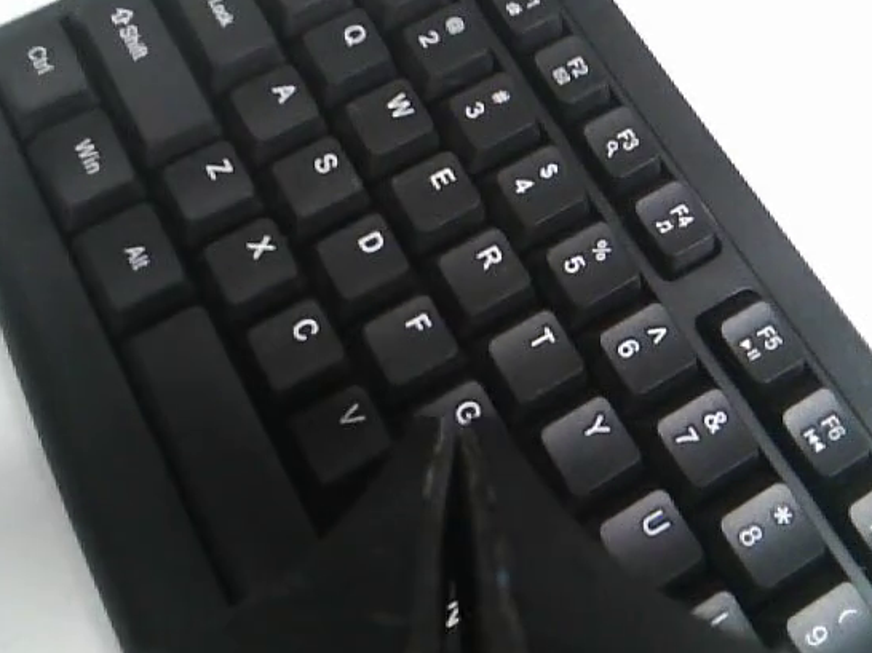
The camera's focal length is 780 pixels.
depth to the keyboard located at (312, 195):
15 centimeters
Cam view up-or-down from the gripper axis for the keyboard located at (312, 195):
Up
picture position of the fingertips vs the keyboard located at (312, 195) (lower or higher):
Lower
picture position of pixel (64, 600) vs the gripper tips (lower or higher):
Lower
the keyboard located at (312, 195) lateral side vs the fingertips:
Left
